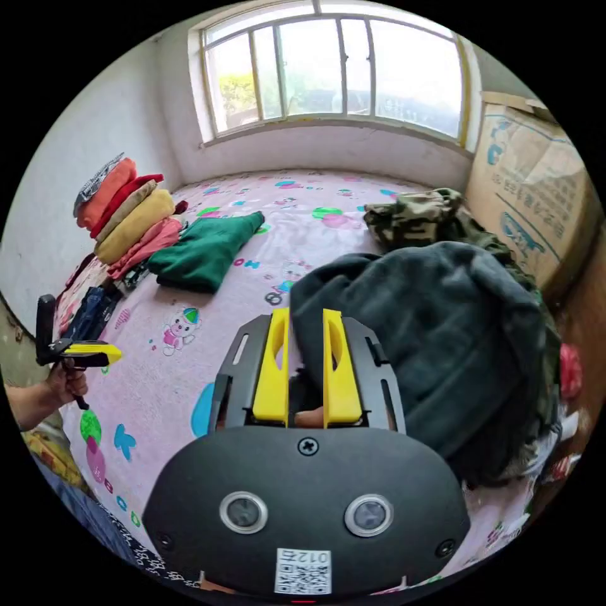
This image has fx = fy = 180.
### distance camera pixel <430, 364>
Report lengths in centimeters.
26.1

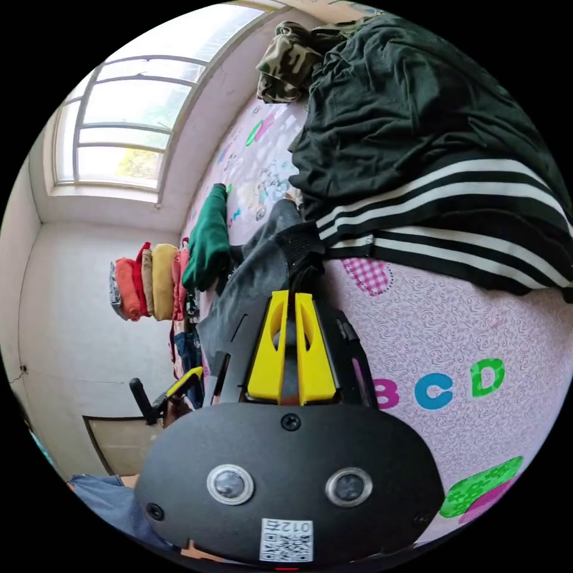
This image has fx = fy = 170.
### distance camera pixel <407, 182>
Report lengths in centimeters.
13.7

